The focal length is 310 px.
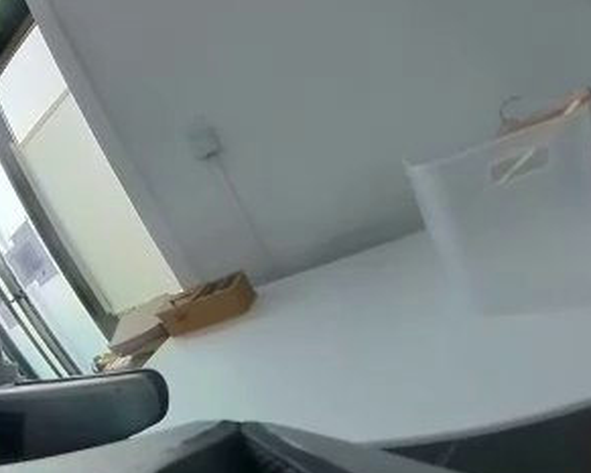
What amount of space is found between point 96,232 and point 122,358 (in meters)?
0.900

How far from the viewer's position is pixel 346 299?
0.699 m

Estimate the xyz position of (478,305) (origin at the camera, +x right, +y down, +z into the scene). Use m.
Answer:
(0.285, 0.100, 0.446)

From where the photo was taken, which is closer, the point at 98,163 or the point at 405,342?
the point at 405,342

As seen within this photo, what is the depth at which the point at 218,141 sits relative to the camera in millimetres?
998

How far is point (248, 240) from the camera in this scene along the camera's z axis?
1091mm

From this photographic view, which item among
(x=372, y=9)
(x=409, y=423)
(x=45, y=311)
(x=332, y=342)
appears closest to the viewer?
(x=409, y=423)

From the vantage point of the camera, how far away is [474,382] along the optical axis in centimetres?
35.3

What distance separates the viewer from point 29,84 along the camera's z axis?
4.459 feet

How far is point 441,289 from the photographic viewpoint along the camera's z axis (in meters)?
0.570

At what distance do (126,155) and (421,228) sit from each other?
1.077 m

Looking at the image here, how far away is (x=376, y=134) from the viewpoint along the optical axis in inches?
36.66

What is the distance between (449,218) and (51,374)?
3.235m

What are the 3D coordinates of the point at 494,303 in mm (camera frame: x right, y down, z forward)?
(303, 93, 430)

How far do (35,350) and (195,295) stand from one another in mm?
2440

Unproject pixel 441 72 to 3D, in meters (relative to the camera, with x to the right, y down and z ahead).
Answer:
(0.442, -0.487, 0.851)

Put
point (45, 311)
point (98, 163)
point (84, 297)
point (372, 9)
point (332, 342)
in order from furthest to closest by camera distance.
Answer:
point (45, 311)
point (84, 297)
point (98, 163)
point (372, 9)
point (332, 342)

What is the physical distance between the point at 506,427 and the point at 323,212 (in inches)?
31.78

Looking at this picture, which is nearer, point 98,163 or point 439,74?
point 439,74

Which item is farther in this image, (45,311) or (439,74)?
(45,311)

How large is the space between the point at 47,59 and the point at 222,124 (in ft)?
4.443

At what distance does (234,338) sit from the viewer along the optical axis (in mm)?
748

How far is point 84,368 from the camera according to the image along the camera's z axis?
6.566 ft
